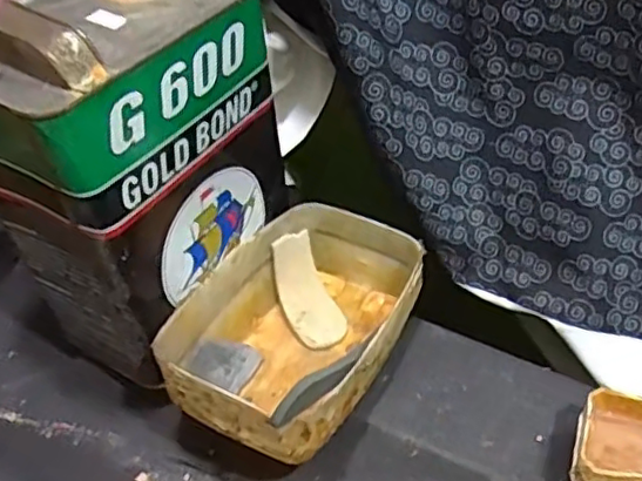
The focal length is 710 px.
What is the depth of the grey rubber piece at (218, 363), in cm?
49.3
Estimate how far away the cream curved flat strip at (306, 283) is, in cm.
53.8
